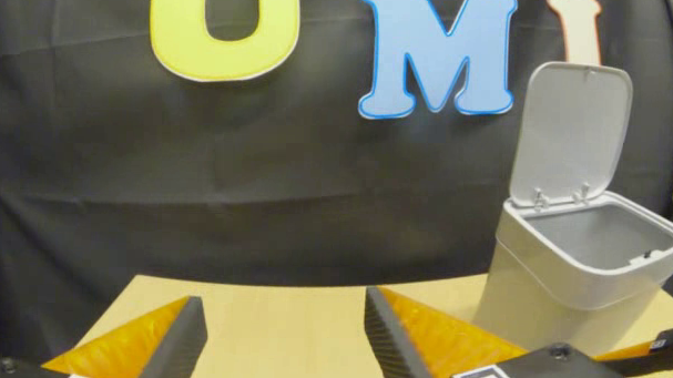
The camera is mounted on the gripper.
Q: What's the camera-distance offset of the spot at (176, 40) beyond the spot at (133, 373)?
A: approx. 499 millimetres
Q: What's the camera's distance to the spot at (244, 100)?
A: approx. 646 millimetres
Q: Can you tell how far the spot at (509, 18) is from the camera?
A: approx. 647 millimetres
